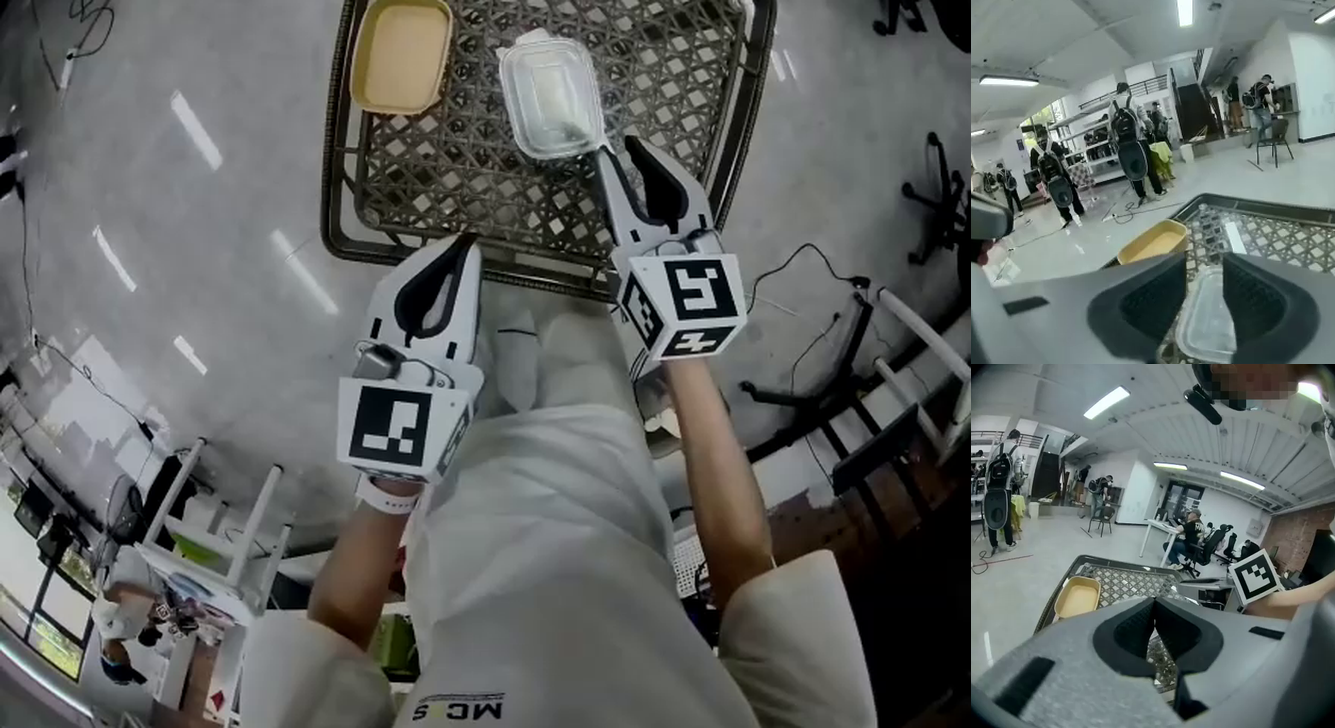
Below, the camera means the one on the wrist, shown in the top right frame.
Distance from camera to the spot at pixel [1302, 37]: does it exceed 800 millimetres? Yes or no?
Yes.

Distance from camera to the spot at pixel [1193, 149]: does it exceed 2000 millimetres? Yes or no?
Yes.

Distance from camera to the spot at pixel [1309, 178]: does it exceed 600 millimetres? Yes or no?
Yes.

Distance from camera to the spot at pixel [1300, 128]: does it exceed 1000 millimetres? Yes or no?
Yes.

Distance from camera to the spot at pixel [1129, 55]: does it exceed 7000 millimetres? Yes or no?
No.

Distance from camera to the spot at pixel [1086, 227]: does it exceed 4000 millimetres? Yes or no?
No.

